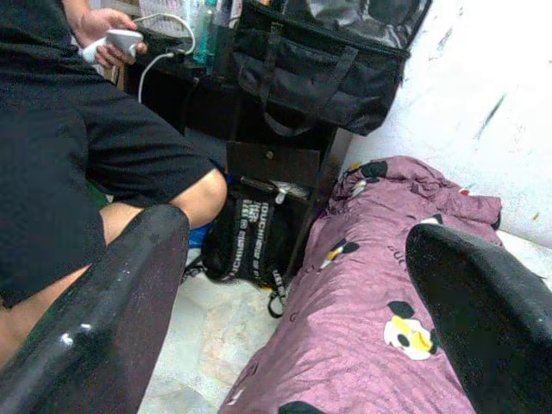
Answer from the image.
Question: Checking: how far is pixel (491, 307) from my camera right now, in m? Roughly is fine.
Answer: 0.07 meters from the camera.

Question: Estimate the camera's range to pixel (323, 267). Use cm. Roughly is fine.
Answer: 88 centimeters from the camera.

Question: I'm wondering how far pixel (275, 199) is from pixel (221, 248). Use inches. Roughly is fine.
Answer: Straight line: 11 inches.

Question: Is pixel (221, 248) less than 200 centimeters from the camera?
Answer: Yes.

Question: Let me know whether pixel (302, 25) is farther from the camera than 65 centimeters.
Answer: Yes.

